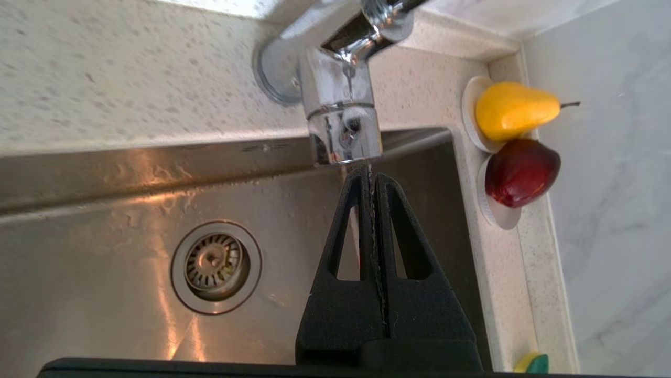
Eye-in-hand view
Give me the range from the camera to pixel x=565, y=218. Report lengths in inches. I'd say 18.7 in.
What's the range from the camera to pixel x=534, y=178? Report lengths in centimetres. It's 41.7 cm away.
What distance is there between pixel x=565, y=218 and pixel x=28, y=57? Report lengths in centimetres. Somewhere around 57.6 cm.
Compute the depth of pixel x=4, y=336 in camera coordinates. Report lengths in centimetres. That's 29.6 cm.
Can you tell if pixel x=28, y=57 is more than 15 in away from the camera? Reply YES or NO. NO
